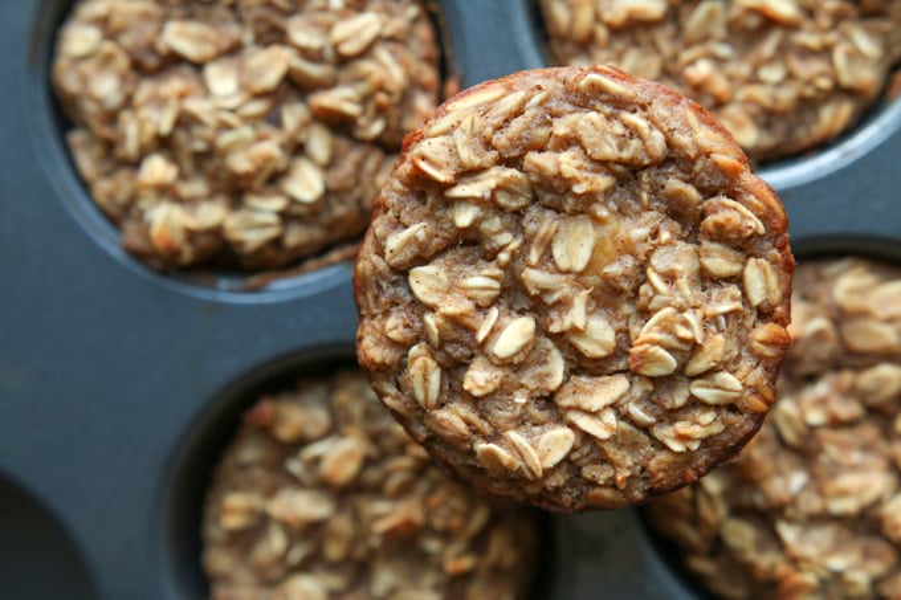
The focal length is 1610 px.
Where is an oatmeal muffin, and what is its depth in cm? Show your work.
Pixel: (574, 289)
Edges: (471, 90), (681, 484)
Span in pixels = √((681 − 471)² + (484 − 90)²) = 446 px
True span ≈ 7.0 cm
Depth = focal length × true span / span in pixels = 1610 × 7.0 / 446 = 25.3 cm
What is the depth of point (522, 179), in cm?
25.2
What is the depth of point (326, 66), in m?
0.308
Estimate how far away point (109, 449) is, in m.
0.327
